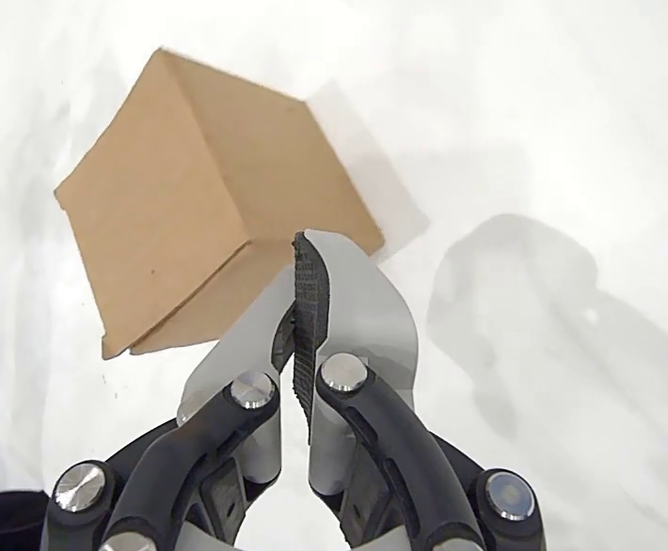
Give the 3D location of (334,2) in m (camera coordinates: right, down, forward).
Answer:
(-0.002, -0.122, 0.192)

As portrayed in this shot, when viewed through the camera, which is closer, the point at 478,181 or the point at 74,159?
the point at 478,181

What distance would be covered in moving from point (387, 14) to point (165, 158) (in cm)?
11.0

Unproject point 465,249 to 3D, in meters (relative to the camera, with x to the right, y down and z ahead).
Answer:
(0.047, -0.009, 0.167)

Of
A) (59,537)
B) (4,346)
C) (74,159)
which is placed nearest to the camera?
(59,537)

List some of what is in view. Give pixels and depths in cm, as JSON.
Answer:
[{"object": "carton", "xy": [207, 196], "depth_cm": 13.1}]

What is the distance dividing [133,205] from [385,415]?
118mm

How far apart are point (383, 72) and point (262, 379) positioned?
0.471 ft

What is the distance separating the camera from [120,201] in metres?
0.154

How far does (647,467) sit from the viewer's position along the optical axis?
0.450ft

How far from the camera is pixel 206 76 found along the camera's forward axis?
5.96 inches

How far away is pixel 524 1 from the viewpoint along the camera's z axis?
0.146 metres

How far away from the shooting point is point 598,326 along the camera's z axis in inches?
5.62

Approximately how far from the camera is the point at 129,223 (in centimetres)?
15.1

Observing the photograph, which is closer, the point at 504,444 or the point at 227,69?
the point at 504,444

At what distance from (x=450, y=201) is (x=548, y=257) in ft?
0.133

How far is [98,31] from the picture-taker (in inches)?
12.47

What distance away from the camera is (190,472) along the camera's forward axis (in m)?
0.068
